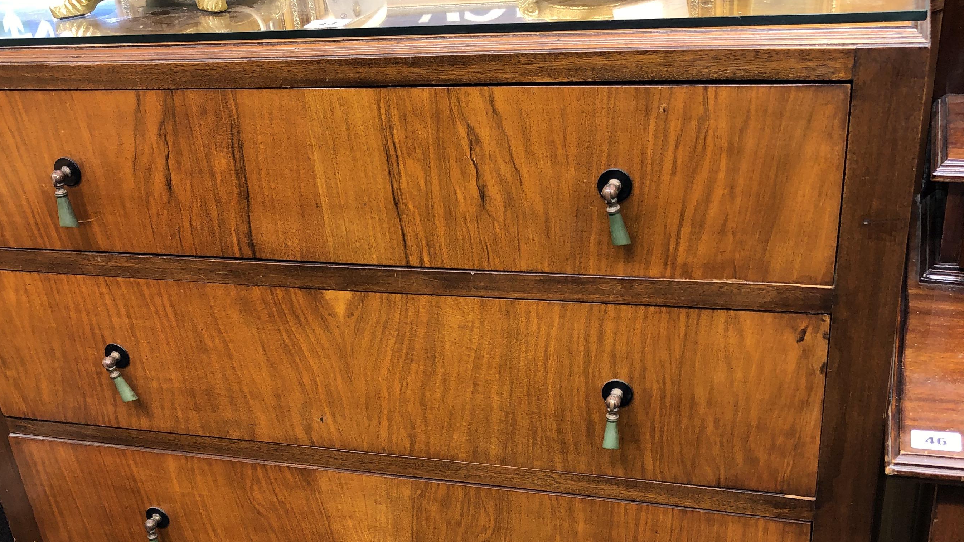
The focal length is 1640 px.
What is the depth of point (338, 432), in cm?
135.4
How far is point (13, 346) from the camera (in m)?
1.43
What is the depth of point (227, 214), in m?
1.28
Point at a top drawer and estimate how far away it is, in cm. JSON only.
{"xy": [403, 176], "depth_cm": 121.9}
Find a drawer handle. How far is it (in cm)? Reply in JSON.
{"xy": [614, 201], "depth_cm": 115.4}
